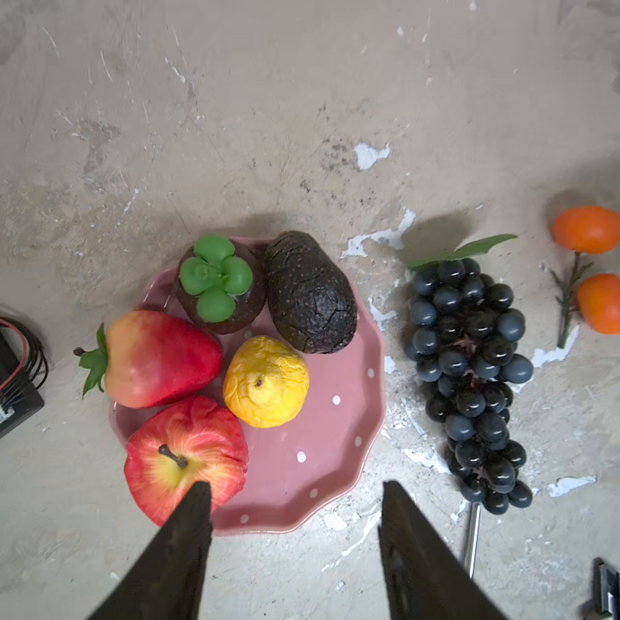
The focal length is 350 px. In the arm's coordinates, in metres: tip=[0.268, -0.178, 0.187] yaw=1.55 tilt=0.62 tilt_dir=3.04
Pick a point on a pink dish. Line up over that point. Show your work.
Pink dish: pixel (309, 455)
Spot straight below the gripper: (284, 422)
Error right in the image ≈ 0.020 m
Error up in the image ≈ -0.029 m
Image right, in the arm's axes = (cos(yaw), sin(yaw)) = (cos(1.55), sin(1.55)) = (0.021, 1.000)
Image up, in the arm's axes = (-sin(yaw), cos(yaw)) = (-1.000, 0.021)
Move = error right × image right + error up × image up = 0.020 × (0.021, 1.000) + (-0.029) × (-1.000, 0.021) = (0.029, 0.019) m
Target = tip + move = (0.268, -0.178) + (0.029, 0.019) = (0.297, -0.159) m
Distance to move = √(0.029² + 0.019²) = 0.035 m
Lined up to begin with (within 0.02 m)? 0.035 ≥ 0.02, so no
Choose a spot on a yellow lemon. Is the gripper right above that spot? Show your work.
Yellow lemon: pixel (264, 388)
Spot straight below the gripper: (284, 422)
Error right in the image ≈ -0.012 m
Error up in the image ≈ 0.022 m
Image right, in the arm's axes = (cos(yaw), sin(yaw)) = (cos(1.55), sin(1.55)) = (0.021, 1.000)
Image up, in the arm's axes = (-sin(yaw), cos(yaw)) = (-1.000, 0.021)
Move = error right × image right + error up × image up = -0.012 × (0.021, 1.000) + 0.022 × (-1.000, 0.021) = (-0.022, -0.012) m
Target = tip + move = (0.268, -0.178) + (-0.022, -0.012) = (0.246, -0.190) m
Distance to move = √((-0.022)² + (-0.012)²) = 0.025 m
Lined up (within 0.02 m)? 0.025 ≥ 0.02, so no
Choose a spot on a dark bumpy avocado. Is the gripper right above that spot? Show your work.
Dark bumpy avocado: pixel (309, 291)
Spot straight below the gripper: (284, 422)
Error right in the image ≈ 0.014 m
Error up in the image ≈ 0.075 m
Image right, in the arm's axes = (cos(yaw), sin(yaw)) = (cos(1.55), sin(1.55)) = (0.021, 1.000)
Image up, in the arm's axes = (-sin(yaw), cos(yaw)) = (-1.000, 0.021)
Move = error right × image right + error up × image up = 0.014 × (0.021, 1.000) + 0.075 × (-1.000, 0.021) = (-0.075, 0.016) m
Target = tip + move = (0.268, -0.178) + (-0.075, 0.016) = (0.193, -0.162) m
Distance to move = √((-0.075)² + 0.016²) = 0.077 m
Lined up (within 0.02 m)? 0.077 ≥ 0.02, so no
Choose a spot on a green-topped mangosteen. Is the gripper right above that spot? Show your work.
Green-topped mangosteen: pixel (220, 272)
Spot straight below the gripper: (284, 422)
Error right in the image ≈ -0.039 m
Error up in the image ≈ 0.084 m
Image right, in the arm's axes = (cos(yaw), sin(yaw)) = (cos(1.55), sin(1.55)) = (0.021, 1.000)
Image up, in the arm's axes = (-sin(yaw), cos(yaw)) = (-1.000, 0.021)
Move = error right × image right + error up × image up = -0.039 × (0.021, 1.000) + 0.084 × (-1.000, 0.021) = (-0.085, -0.037) m
Target = tip + move = (0.268, -0.178) + (-0.085, -0.037) = (0.183, -0.215) m
Distance to move = √((-0.085)² + (-0.037)²) = 0.093 m
Lined up (within 0.02 m)? 0.093 ≥ 0.02, so no
